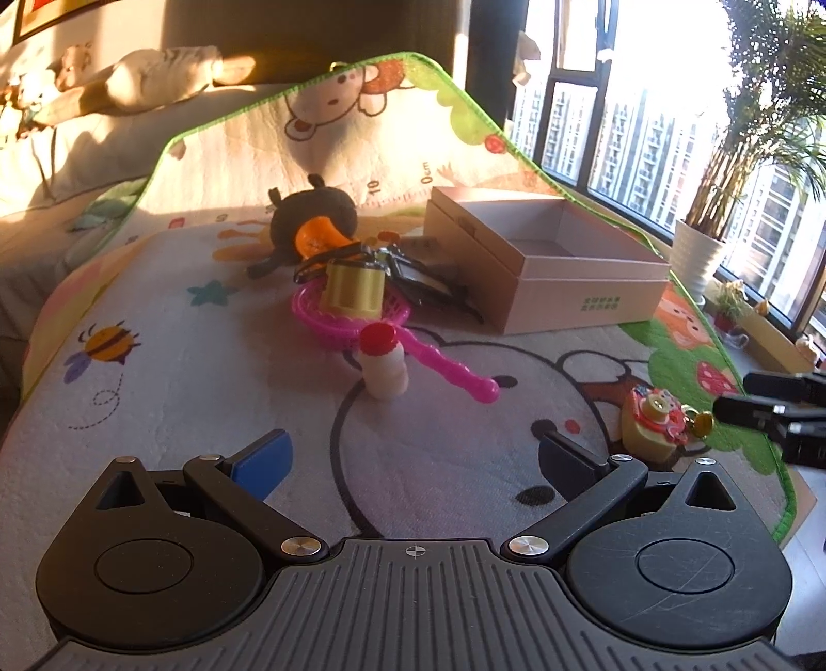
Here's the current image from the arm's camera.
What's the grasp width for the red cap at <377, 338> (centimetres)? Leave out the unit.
2.1

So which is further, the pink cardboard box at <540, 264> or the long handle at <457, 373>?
pink cardboard box

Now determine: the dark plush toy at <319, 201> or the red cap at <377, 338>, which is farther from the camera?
dark plush toy

